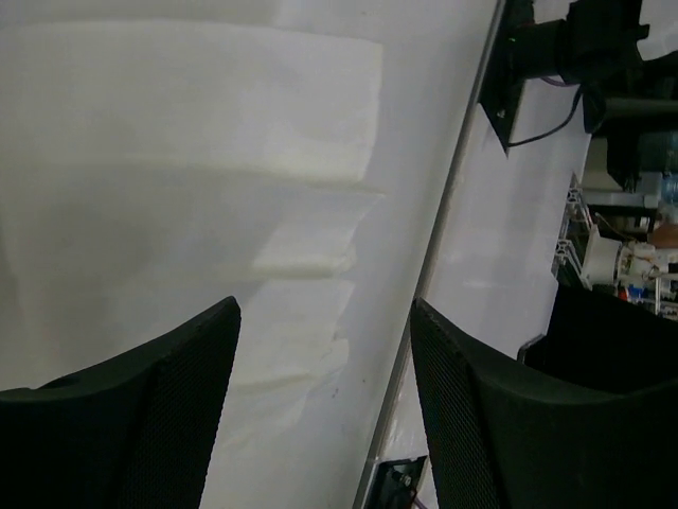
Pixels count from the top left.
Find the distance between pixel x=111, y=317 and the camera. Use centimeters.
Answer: ~20.5 cm
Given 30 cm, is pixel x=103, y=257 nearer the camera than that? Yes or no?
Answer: yes
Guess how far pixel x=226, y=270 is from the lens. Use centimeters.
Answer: ~24.7 cm
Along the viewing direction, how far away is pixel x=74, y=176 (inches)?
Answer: ~7.1 in
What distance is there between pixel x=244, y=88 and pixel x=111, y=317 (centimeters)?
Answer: ~14.3 cm
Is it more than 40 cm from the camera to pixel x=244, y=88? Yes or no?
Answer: no
